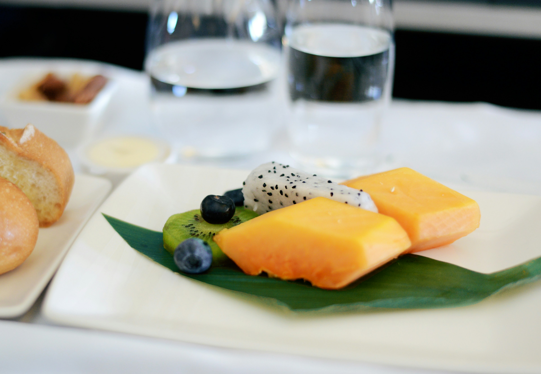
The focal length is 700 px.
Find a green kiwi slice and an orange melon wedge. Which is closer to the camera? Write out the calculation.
Green kiwi slice: at (201, 230), depth ≈ 26.9 cm
Orange melon wedge: at (315, 243), depth ≈ 24.4 cm
Depths: 24.4 < 26.9
Closer: orange melon wedge
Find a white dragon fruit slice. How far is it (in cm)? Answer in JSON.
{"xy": [295, 188], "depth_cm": 27.3}
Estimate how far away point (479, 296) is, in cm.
24.0
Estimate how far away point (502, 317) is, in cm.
23.4
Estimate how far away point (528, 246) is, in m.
0.268
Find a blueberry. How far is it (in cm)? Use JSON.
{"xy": [193, 256], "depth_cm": 24.7}
